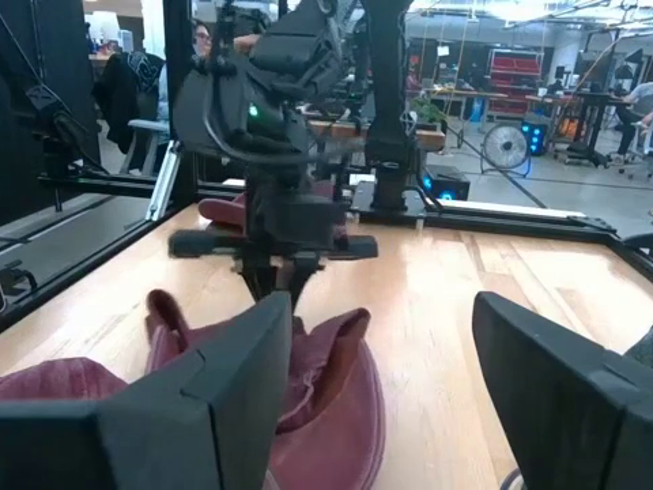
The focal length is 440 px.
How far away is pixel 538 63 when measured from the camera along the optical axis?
386.8cm

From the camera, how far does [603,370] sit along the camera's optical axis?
0.064 meters

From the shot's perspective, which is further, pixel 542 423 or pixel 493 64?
pixel 493 64

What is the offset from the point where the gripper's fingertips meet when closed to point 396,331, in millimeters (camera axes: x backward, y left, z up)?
(-335, -58, -69)

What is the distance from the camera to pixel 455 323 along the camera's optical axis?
1.523 feet

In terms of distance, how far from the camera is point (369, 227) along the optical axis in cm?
72.9

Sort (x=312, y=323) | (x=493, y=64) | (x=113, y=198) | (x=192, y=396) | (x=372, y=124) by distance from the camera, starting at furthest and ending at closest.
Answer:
(x=493, y=64) → (x=113, y=198) → (x=372, y=124) → (x=312, y=323) → (x=192, y=396)

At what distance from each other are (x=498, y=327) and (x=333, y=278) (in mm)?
459

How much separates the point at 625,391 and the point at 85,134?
0.974 m

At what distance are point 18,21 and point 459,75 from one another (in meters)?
3.291

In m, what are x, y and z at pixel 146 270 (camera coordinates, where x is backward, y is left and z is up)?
(-0.537, 0.219, -0.031)

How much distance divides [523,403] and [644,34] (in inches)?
202.14

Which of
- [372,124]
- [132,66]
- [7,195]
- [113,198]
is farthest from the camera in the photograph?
[7,195]

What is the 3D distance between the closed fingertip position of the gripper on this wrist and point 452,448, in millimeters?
245

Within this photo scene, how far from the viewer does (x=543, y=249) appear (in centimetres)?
67.8

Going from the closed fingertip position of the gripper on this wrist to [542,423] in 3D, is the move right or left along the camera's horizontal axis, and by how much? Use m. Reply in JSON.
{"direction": "right", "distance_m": 0.024}

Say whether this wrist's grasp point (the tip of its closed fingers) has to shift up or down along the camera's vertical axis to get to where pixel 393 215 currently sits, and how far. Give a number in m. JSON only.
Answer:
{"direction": "up", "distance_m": 0.068}

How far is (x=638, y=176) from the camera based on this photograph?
4.137 metres

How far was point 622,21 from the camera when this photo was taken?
3807 millimetres

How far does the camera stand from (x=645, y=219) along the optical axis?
329.0 centimetres

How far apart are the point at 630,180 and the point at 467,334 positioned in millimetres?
4622

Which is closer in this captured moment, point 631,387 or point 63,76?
point 631,387

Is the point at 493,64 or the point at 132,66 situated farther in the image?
the point at 493,64

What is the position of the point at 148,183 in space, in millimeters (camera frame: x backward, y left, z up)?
(-842, 338, 118)

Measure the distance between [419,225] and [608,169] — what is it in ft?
14.919

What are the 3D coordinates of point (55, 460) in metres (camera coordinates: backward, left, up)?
(-0.038, 0.023, -0.018)

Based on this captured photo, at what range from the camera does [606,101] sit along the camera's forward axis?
400.2cm
